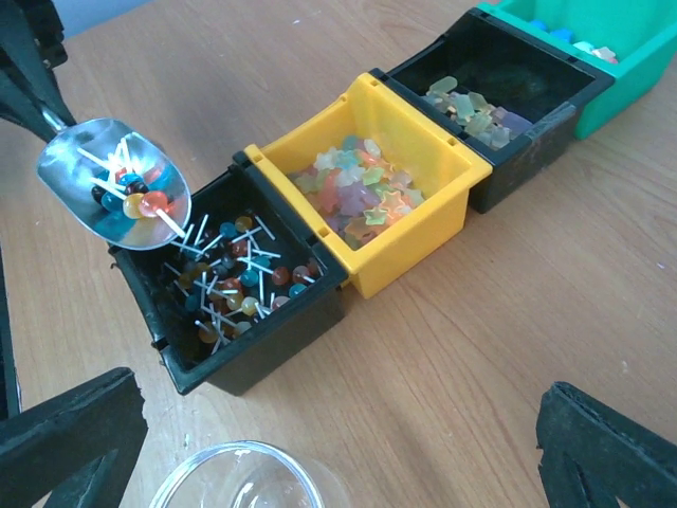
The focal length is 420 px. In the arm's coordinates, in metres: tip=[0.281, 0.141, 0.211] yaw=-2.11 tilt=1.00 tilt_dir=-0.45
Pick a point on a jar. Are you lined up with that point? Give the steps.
Jar: at (238, 482)
Going straight down, the gripper lands at: (391, 468)
Gap right in the image ≈ -0.102 m
Gap up in the image ≈ -0.009 m
Image right, in the arm's axes = (cos(yaw), sin(yaw)) = (cos(-2.11), sin(-2.11)) = (-0.513, -0.858)
Image up, in the arm's axes = (-sin(yaw), cos(yaw)) = (0.858, -0.513)
Move = gap right × image right + gap up × image up = -0.102 × (-0.513, -0.858) + (-0.009) × (0.858, -0.513) = (0.045, 0.092) m
New position = tip + move = (0.281, 0.141) + (0.045, 0.092) = (0.326, 0.233) m
Distance to move = √(0.045² + 0.092²) = 0.102 m
Lined up (within 0.02 m)? 0.102 ≥ 0.02, so no
